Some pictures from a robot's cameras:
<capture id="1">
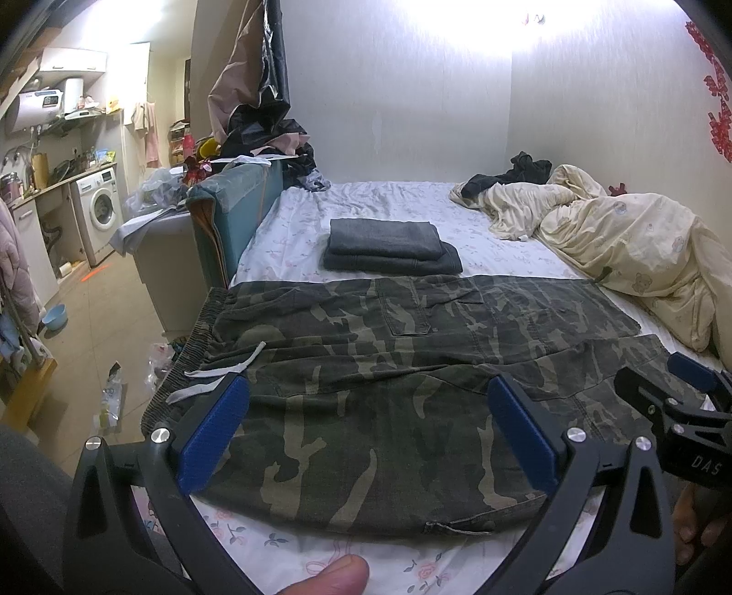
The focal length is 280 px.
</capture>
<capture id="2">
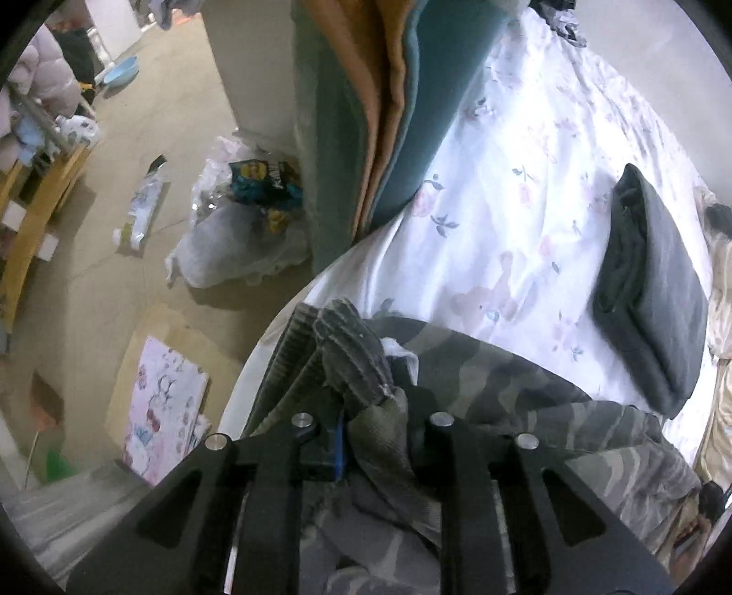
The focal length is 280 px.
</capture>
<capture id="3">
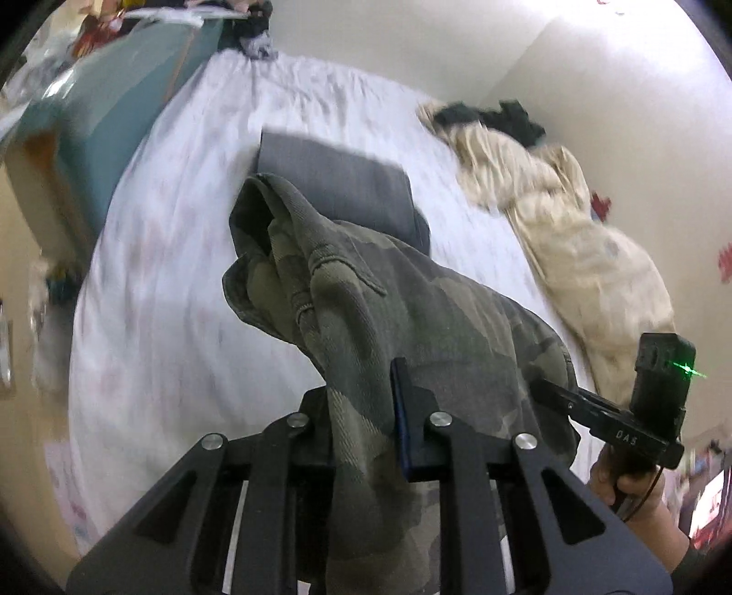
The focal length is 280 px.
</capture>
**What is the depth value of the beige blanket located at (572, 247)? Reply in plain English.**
That's 61.7cm.

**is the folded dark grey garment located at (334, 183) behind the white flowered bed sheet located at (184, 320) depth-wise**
Yes.

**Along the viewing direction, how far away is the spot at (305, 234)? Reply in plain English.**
Depth: 10.8cm.

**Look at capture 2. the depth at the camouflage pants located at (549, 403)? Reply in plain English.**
I'd estimate 15.7cm.

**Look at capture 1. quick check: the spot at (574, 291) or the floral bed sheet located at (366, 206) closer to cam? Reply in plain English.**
The spot at (574, 291) is the nearer one.

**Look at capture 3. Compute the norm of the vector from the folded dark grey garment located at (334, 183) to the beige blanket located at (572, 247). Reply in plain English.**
Close to 64.6cm.

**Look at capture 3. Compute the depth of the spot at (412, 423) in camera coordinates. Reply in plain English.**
It's about 7.9cm away.

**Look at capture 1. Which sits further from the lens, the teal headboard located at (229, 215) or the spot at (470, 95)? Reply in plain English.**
The spot at (470, 95) is farther.

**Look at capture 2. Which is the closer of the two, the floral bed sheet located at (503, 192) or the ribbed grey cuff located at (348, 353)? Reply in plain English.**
The ribbed grey cuff is closest.

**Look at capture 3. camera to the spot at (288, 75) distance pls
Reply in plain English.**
The camera is 72.4cm from the spot at (288, 75).

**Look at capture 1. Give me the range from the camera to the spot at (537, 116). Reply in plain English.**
Approximately 126.5cm.

